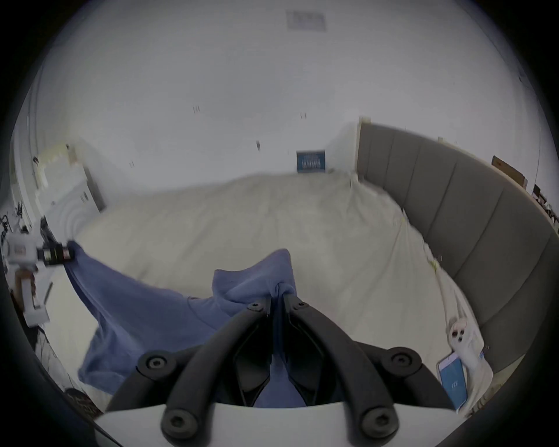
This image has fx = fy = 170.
<question>what's the gap in depth from pixel column 397, row 251 to pixel column 179, row 195</question>
<answer>By about 0.484 meters.</answer>
<question>Estimate how far from the lens pixel column 163, row 222 is.</question>
<answer>0.619 meters, roughly.</answer>
<question>How far away does pixel column 281, row 107 sit from the point where this was shot?</question>
<answer>It's 0.775 meters away.</answer>
<question>Pixel column 321, row 261 or pixel column 212, row 207, which one's closer?</question>
<answer>It's pixel column 321, row 261.</answer>
<question>What depth would a depth sensor at the camera report for pixel column 375, row 232?</question>
<answer>0.445 meters from the camera.</answer>
<question>Find the distance between pixel column 321, row 261 and pixel column 212, row 207.</question>
<answer>0.516 meters</answer>
